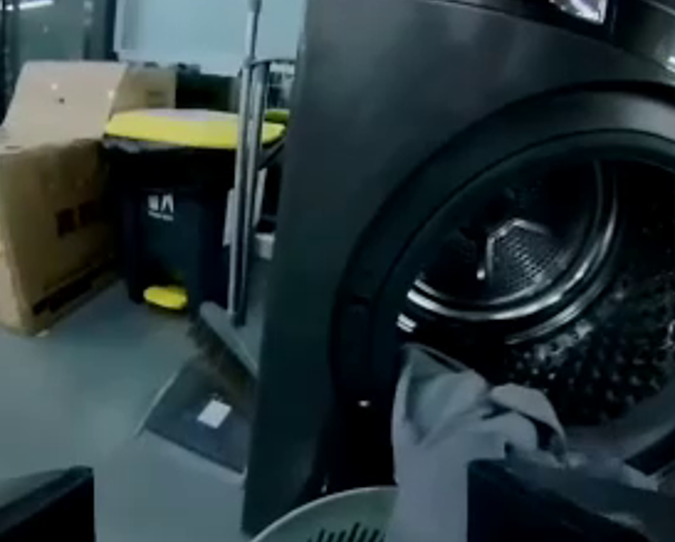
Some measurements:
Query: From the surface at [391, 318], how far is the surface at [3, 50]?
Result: It comes to 234.7 centimetres.
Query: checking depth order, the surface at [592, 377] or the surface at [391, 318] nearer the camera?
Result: Going with the surface at [391, 318].
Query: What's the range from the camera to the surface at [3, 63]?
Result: The camera is 135.5 centimetres from the surface at [3, 63].
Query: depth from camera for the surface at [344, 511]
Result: Close to 34.6 centimetres.
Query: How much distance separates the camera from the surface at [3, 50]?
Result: The depth is 132.9 centimetres.
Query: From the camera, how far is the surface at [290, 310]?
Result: 33.4 centimetres or so.
